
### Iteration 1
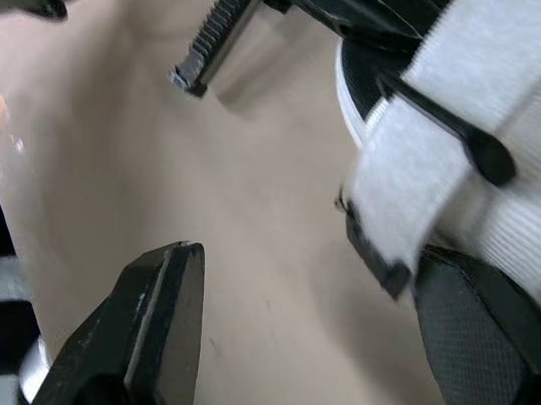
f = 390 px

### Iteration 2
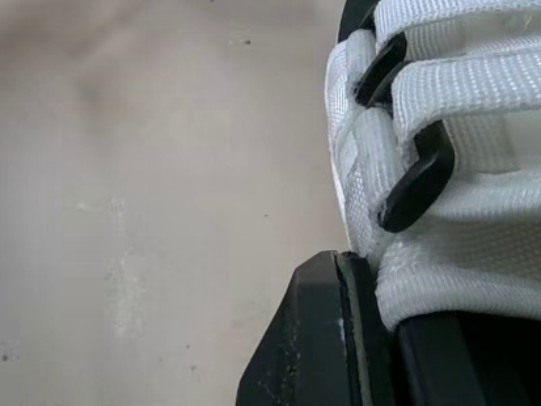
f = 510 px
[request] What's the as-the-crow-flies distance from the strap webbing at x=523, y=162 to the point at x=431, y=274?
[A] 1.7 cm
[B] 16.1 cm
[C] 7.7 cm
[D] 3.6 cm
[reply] A
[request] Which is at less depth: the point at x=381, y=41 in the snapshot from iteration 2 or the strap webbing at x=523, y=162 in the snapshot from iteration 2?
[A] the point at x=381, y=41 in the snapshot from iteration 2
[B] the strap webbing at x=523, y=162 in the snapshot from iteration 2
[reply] B
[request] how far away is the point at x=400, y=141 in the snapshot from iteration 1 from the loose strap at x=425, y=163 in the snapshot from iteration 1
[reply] 0.7 cm
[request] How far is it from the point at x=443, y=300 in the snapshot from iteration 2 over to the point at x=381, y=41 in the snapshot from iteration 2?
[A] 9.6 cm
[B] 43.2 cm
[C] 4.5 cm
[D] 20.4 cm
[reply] C
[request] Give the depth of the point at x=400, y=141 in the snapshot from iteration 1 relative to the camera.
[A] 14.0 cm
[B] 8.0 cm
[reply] B
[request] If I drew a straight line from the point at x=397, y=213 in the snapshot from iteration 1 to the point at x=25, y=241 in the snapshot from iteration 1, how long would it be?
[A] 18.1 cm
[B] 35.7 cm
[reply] A
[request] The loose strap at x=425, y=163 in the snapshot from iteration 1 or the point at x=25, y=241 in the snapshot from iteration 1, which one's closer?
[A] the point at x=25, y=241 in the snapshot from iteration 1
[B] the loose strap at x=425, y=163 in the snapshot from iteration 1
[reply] B
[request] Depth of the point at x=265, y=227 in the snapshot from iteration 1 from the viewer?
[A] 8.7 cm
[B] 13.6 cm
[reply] B
